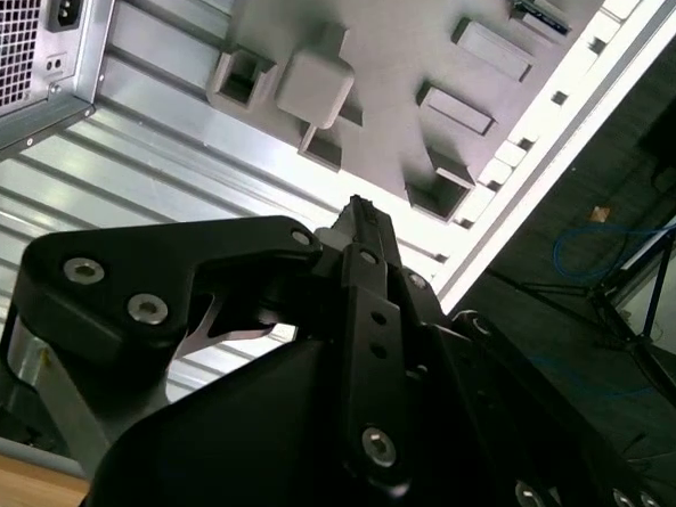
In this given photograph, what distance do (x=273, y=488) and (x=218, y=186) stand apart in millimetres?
344

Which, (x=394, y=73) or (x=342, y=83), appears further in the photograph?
(x=394, y=73)

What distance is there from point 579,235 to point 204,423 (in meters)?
1.439

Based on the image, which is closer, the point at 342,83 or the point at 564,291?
the point at 342,83

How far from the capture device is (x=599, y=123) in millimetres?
344

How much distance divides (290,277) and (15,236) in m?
0.413

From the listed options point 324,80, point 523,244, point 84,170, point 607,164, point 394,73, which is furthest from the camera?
point 523,244

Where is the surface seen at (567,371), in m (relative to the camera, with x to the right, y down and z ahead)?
(0.806, 0.417, 1.590)

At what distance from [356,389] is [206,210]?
1.125 feet

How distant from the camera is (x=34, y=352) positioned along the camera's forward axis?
0.077 metres

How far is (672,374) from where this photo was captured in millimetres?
1428

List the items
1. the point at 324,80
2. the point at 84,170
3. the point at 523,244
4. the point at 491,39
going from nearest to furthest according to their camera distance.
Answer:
1. the point at 324,80
2. the point at 491,39
3. the point at 84,170
4. the point at 523,244

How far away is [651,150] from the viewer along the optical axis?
1.169 m

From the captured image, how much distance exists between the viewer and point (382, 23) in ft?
1.003

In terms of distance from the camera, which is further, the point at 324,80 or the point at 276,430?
the point at 324,80

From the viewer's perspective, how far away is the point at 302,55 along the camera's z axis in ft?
0.623

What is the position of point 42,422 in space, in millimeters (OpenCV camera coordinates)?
(-56, 32, 83)

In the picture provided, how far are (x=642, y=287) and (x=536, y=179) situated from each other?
1110 millimetres

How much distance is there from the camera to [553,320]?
1.461 metres

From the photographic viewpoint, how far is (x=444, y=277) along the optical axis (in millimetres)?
422

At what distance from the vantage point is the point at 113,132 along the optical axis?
35.7 cm

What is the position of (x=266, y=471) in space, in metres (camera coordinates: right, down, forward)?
(-0.010, 0.030, 0.062)

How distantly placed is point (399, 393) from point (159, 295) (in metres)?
0.046
